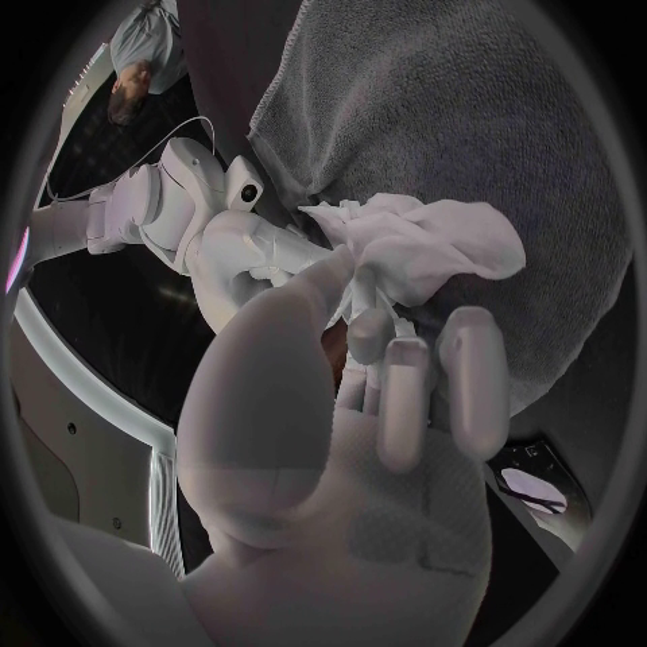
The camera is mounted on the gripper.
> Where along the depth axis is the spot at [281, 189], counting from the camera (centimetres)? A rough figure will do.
21 cm
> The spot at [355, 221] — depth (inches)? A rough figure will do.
5 in
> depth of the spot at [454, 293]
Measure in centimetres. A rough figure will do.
10 cm
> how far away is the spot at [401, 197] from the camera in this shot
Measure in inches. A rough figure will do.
3 in
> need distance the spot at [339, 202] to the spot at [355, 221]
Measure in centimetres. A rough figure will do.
2 cm
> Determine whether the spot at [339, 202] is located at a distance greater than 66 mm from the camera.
yes
